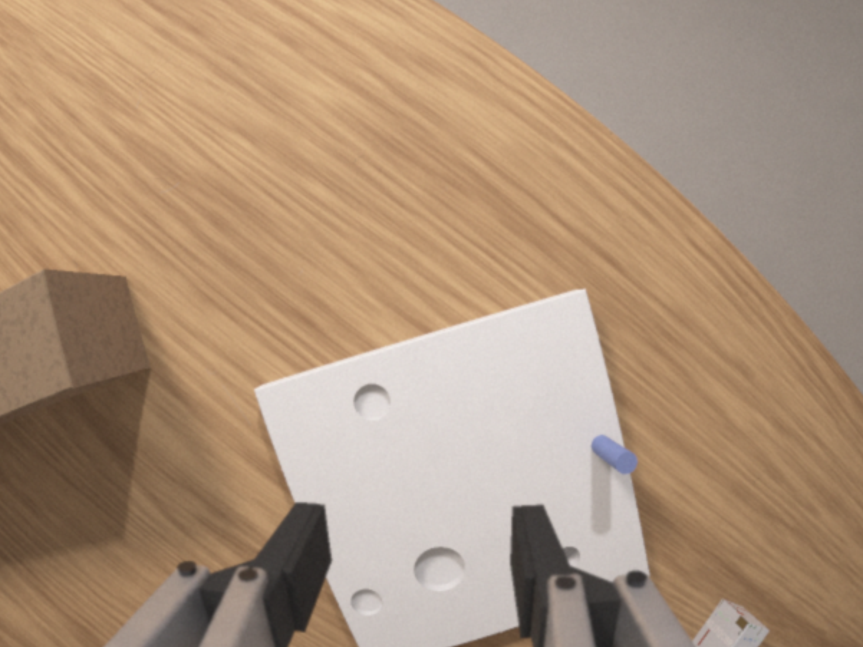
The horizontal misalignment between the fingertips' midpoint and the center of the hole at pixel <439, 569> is 6.4 cm.
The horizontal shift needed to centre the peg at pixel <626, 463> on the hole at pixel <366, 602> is 13.8 cm.
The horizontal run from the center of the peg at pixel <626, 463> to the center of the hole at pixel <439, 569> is 9.8 cm.
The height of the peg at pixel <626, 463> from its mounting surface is 3.1 cm.
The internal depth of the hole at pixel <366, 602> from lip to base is 0.4 cm.
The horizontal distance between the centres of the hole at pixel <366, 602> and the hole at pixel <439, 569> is 4.1 cm.
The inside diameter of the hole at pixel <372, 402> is 1.7 cm.
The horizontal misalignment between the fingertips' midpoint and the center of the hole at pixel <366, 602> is 8.5 cm.
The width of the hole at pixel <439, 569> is 2.5 cm.
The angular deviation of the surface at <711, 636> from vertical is 0°.
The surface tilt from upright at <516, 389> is 90°.
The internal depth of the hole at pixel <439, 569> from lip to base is 0.6 cm.
